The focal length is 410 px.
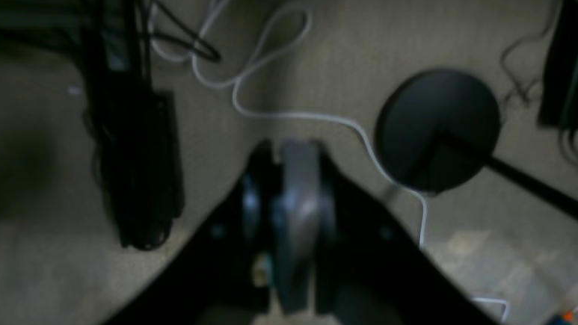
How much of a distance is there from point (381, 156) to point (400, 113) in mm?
76

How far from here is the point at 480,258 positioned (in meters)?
0.803

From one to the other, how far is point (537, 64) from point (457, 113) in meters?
0.159

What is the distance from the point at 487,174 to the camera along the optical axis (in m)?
0.750

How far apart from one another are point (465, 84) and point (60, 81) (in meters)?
0.632

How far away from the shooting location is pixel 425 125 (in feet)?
2.241

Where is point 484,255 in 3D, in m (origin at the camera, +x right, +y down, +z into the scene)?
(0.397, 0.190, 0.802)

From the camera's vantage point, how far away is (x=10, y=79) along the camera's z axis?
64.1 centimetres

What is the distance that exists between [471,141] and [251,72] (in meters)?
0.384

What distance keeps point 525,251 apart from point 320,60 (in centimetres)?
57.3

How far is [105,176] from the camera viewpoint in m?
0.656

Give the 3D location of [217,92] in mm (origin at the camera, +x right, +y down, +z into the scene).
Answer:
(-110, -108, 660)

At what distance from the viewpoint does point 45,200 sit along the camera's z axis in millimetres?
701

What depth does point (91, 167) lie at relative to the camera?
2.269 ft

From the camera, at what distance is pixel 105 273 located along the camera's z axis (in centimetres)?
74.7

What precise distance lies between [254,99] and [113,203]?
0.920 feet

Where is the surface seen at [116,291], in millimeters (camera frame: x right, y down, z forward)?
(-322, 241, 758)

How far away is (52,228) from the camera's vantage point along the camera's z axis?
0.715 m
